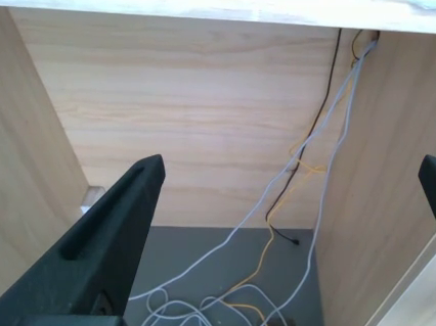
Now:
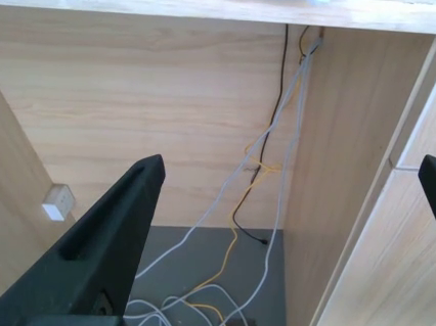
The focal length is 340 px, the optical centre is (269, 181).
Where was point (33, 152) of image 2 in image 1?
[73, 155]
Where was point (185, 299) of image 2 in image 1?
[223, 300]
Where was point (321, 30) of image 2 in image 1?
[376, 33]
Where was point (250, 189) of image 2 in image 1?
[285, 190]
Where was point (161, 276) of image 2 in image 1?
[197, 277]
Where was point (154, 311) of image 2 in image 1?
[193, 311]
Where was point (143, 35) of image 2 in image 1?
[196, 38]
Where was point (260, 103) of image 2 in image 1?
[305, 105]
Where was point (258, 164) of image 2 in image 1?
[297, 164]
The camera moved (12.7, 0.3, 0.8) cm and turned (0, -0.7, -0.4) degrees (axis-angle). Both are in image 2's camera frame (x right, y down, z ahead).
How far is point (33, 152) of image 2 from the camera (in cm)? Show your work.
Same point in image 1: (73, 155)
Lens distortion: small
With the camera's turn undone = (73, 155) rotated by (0, 0.7, 0.4) degrees = (79, 154)
Parallax in x = 79 - 33 = 46 px
Pixels from centre = 79 - 269 = -190 px
Depth = (focal length * move right - pixels from centre * move ahead) / parallax = (340 * 12.7 - (-190) * 0.8) / 46 = (4318 - (-152)) / 46 = 4470 / 46 = 97.2 cm
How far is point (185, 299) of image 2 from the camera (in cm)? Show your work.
Same point in image 1: (223, 300)
Lens distortion: small
With the camera's turn undone = (223, 300) rotated by (0, 0.7, 0.4) degrees = (226, 300)
Parallax in x = 226 - 185 = 41 px
Pixels from centre = 226 - 269 = -43 px
Depth = (focal length * move right - pixels from centre * move ahead) / parallax = (340 * 12.7 - (-43) * 0.8) / 41 = (4318 - (-34.4)) / 41 = 4352.4 / 41 = 106.2 cm
